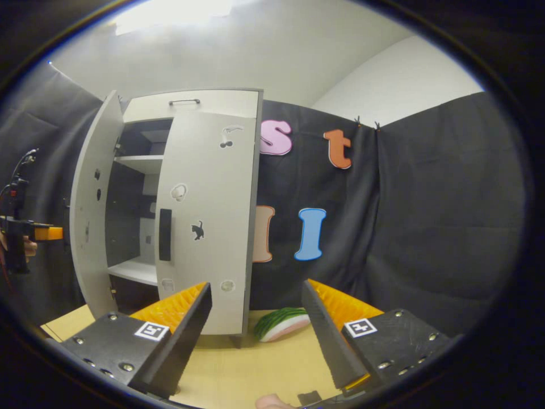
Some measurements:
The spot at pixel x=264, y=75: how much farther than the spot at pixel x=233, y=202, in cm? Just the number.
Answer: 111.8
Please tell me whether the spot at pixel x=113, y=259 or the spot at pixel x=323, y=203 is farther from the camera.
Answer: spot at pixel x=323, y=203
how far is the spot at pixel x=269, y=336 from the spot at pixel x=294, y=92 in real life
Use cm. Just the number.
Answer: 265.9
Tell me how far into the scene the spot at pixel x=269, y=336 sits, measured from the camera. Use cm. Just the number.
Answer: 57.3
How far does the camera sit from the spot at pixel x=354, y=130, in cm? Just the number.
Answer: 103.5
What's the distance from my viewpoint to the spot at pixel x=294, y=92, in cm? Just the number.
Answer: 194.2
